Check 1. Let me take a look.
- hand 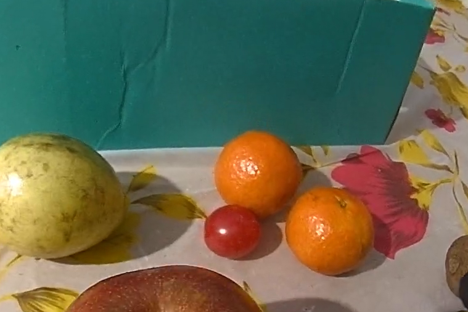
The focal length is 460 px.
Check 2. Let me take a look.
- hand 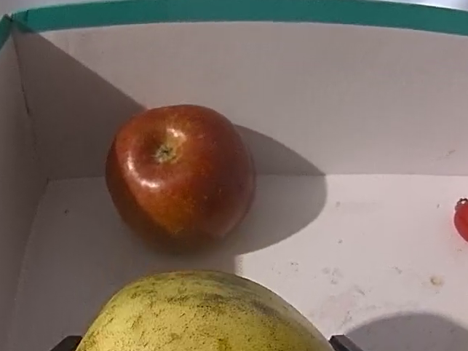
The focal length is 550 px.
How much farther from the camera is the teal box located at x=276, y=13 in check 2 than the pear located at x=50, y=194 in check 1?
0.058 metres.
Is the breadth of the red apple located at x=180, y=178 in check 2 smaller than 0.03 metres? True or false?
False.
